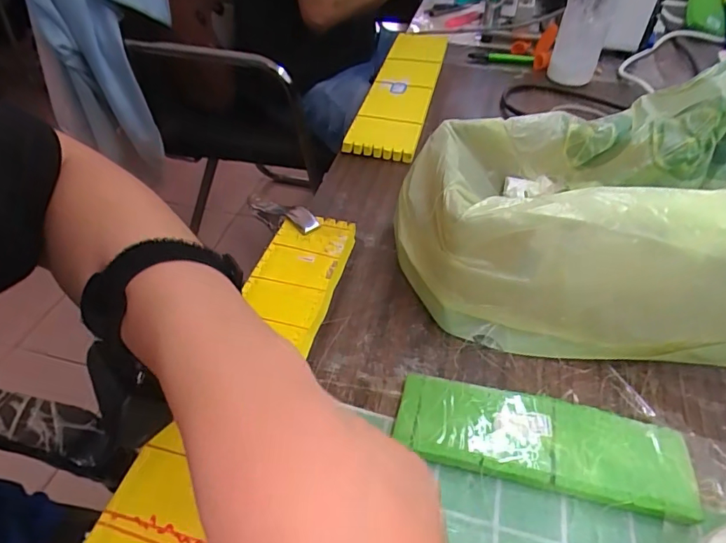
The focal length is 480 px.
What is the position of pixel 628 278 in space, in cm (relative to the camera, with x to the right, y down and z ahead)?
(17.2, 0.4, 31.0)

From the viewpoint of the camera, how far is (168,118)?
96.3 centimetres

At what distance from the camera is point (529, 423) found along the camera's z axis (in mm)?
309

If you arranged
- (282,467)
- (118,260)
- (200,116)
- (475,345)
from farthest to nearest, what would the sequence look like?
1. (200,116)
2. (475,345)
3. (118,260)
4. (282,467)

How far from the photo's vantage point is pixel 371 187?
1.680 feet

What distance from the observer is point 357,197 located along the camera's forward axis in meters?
0.498

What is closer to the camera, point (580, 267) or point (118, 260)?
point (118, 260)

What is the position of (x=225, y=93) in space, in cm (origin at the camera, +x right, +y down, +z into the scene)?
(-26.1, -33.8, 90.7)

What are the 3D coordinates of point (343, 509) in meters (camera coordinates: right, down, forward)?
(-0.007, 0.081, 0.162)

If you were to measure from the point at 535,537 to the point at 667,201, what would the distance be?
0.721ft

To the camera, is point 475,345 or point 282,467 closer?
point 282,467

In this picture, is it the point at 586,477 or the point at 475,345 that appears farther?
the point at 475,345

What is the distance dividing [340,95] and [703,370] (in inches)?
28.96

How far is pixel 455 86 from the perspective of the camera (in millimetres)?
687

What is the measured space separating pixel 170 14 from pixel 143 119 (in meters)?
0.206

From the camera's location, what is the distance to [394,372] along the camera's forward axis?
0.349 metres

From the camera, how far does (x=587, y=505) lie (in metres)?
0.283

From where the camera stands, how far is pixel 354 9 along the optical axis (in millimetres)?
846

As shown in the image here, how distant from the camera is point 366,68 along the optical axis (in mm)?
988

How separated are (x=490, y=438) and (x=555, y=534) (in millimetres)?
61

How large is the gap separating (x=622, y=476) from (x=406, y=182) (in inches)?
10.30

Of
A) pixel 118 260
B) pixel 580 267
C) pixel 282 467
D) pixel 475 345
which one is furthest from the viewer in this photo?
pixel 475 345

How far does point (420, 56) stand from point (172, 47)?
17.58 inches
